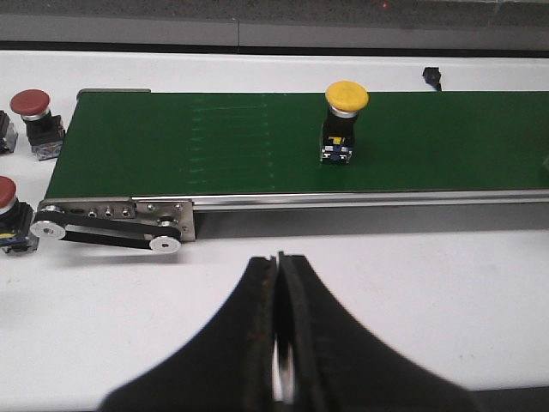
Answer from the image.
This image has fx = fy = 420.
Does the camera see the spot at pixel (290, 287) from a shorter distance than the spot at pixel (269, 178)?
yep

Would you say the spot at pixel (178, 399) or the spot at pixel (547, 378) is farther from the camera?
the spot at pixel (547, 378)

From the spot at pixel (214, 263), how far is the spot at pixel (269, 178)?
4.0 inches

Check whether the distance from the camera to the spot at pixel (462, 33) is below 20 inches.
nope

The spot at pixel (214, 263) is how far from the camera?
16.4 inches

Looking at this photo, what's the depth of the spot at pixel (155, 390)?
2.3 inches

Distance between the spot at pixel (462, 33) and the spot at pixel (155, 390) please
28.2 inches

